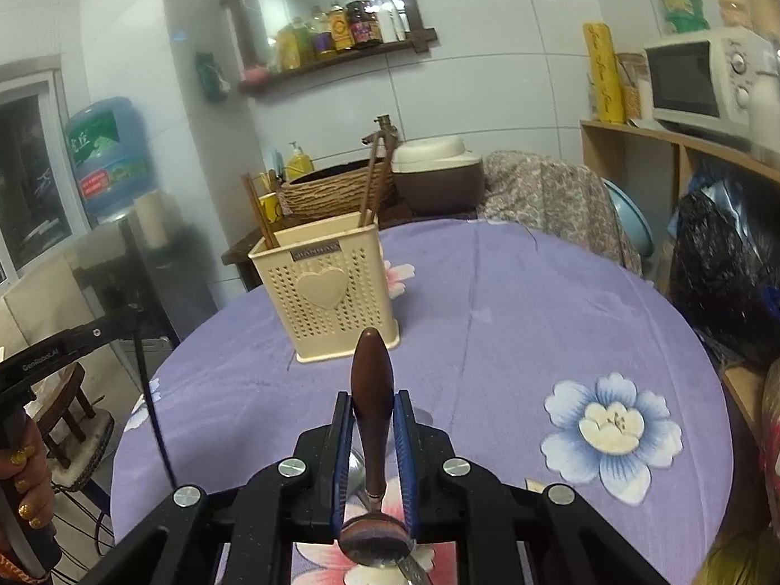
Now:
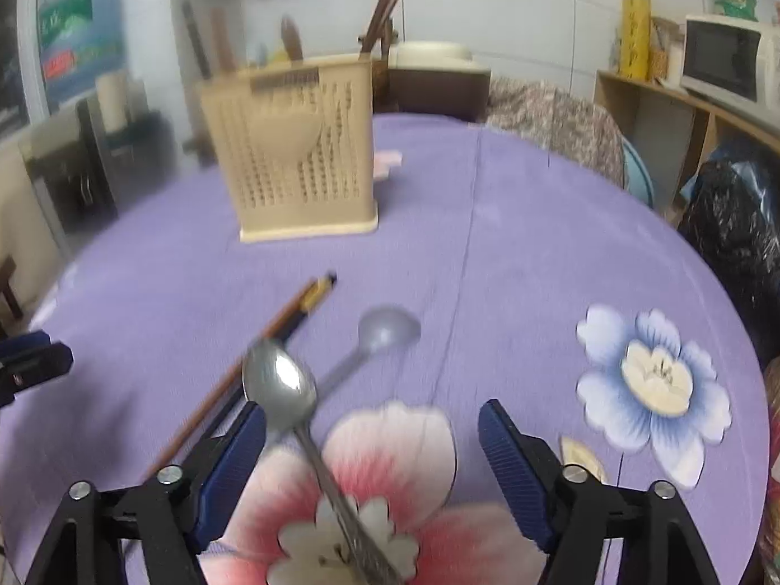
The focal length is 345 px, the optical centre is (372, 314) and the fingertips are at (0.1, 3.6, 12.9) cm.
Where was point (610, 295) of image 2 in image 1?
[576, 367]
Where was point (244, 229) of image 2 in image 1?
[300, 353]
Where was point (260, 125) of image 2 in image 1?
[302, 281]
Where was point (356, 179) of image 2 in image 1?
[378, 310]
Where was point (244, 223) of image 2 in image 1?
[299, 348]
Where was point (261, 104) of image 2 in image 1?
[300, 267]
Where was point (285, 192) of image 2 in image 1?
[327, 325]
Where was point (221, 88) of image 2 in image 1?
[268, 256]
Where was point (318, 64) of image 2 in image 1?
[336, 236]
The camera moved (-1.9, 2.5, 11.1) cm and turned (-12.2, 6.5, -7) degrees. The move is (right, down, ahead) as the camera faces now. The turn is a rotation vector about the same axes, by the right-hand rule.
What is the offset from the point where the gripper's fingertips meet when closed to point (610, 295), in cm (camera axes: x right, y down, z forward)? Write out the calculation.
Match in image 1: (576, 367)
Lens distortion: too large to triangulate
Depth ≈ 22.6 cm
Right of the camera ≈ 18.9 cm
Down from the camera ≈ -1.5 cm
Offset = (right, down, depth) - fingertips = (18.9, -1.5, 22.6) - (0.1, 3.6, 12.9) = (18.8, -5.1, 9.7) cm
Is that point where the fingertips would close? no
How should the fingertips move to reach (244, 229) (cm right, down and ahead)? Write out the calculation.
Match in image 1: (300, 353)
Lens distortion: too large to triangulate
Depth ≈ 30.4 cm
Right of the camera ≈ -12.1 cm
Down from the camera ≈ -8.0 cm
Offset = (right, down, depth) - fingertips = (-12.1, -8.0, 30.4) - (0.1, 3.6, 12.9) = (-12.2, -11.6, 17.5) cm
Is that point where the fingertips would close? no
